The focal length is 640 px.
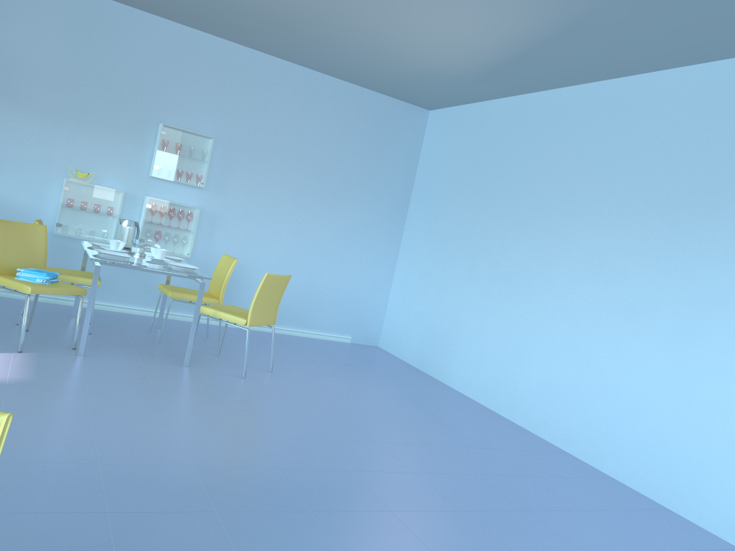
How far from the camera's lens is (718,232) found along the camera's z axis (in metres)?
3.40

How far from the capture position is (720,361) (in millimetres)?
3201

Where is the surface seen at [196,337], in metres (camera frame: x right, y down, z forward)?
(-1.37, 0.50, 5.09)

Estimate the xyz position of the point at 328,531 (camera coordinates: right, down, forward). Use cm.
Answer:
(-14, 90, 223)

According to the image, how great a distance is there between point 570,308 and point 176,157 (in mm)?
3381

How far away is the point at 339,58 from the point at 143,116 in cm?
172

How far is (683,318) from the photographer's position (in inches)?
135

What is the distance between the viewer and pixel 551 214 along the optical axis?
4.56 m

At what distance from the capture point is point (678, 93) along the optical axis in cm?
390

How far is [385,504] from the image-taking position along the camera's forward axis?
2.57 metres

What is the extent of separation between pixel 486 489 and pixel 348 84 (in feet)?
14.0

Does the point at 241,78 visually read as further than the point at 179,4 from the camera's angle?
Yes

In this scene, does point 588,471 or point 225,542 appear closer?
point 225,542

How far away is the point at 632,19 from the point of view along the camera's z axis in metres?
3.43

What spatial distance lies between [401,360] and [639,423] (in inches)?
111

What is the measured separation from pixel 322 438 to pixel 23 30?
397cm

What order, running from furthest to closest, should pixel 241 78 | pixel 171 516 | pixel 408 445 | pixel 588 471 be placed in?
pixel 241 78
pixel 588 471
pixel 408 445
pixel 171 516

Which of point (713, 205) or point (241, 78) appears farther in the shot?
point (241, 78)

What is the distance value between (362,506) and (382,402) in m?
1.79

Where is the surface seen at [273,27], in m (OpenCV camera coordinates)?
(-0.72, -1.92, 4.92)

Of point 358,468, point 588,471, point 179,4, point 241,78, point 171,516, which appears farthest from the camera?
point 241,78

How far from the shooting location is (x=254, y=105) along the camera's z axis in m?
5.74

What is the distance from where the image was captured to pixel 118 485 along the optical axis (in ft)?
7.34
